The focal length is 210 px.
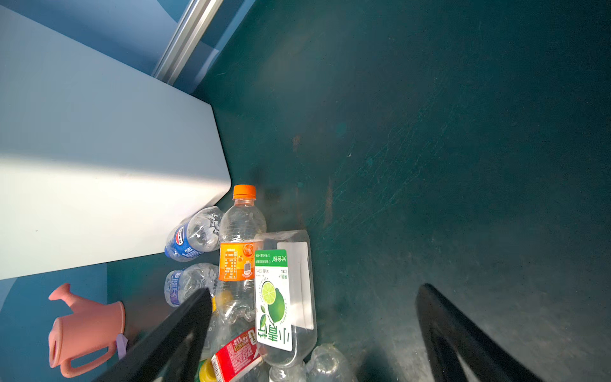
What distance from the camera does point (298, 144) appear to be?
297 mm

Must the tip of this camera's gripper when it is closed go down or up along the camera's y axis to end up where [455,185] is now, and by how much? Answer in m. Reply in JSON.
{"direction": "up", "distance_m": 0.043}

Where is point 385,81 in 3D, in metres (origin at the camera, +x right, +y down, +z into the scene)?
(0.087, -0.098, 0.237)

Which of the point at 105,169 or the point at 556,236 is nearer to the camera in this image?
the point at 556,236

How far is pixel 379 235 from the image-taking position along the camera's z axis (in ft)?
0.72

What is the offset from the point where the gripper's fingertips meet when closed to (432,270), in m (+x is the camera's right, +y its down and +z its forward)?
(0.113, 0.027, 0.095)

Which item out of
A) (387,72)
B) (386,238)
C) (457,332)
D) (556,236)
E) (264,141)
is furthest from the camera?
(264,141)

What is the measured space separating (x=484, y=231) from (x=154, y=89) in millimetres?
456

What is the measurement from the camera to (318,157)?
10.84 inches

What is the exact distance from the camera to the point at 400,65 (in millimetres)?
229

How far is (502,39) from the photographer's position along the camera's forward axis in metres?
0.18

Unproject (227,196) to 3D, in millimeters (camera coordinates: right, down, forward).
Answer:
(-138, 32, 374)

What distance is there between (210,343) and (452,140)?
35.4 cm

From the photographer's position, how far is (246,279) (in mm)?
259

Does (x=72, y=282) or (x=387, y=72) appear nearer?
(x=387, y=72)

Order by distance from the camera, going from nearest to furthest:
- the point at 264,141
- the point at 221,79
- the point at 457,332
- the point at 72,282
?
the point at 457,332 → the point at 264,141 → the point at 221,79 → the point at 72,282

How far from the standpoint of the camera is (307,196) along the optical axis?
10.92 inches

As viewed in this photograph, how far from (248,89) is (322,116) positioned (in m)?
0.17

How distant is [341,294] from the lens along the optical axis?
0.770 ft

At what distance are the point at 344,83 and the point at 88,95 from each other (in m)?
0.31

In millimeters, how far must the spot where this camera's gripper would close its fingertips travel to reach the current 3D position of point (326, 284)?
167

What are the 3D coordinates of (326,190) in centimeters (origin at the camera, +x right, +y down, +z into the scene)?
(2.4, 1.5, 26.3)

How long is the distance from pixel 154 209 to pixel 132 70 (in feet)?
0.67

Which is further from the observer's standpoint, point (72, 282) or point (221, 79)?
point (72, 282)

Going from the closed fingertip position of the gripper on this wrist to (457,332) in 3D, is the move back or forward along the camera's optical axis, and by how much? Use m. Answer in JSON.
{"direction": "back", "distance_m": 0.026}

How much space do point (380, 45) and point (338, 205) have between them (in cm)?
17.9

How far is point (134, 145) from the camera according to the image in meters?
0.27
